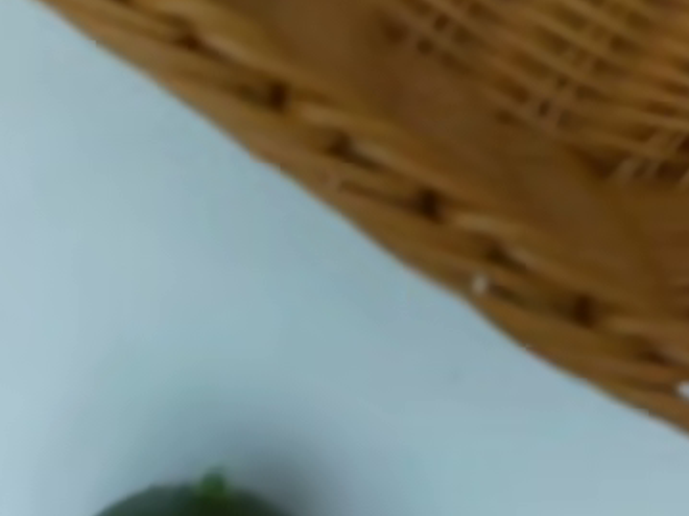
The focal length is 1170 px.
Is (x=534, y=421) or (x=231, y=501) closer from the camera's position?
(x=231, y=501)

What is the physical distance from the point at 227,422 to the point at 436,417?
0.046m

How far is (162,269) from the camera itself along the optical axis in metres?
0.241

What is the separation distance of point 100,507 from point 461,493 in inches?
3.08

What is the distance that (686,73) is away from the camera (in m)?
0.222

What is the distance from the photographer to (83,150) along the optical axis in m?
0.237

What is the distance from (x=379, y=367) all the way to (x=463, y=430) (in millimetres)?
24

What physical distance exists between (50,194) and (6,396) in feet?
0.140

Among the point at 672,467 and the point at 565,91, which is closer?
the point at 565,91

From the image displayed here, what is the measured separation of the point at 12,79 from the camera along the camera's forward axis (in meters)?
0.233

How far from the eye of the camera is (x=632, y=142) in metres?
0.223

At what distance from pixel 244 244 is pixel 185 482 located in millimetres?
51

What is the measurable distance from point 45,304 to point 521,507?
0.113m

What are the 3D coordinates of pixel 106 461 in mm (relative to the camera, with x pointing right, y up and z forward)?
(-50, -43, 242)

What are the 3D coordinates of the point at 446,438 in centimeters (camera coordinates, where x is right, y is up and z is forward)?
(2.2, -3.9, 25.5)

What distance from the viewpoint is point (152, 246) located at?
0.240m

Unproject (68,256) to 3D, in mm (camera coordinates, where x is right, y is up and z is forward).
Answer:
(-57, 0, 238)

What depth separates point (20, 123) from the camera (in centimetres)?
23.4

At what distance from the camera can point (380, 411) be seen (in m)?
0.252

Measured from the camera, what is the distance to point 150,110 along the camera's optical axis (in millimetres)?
238
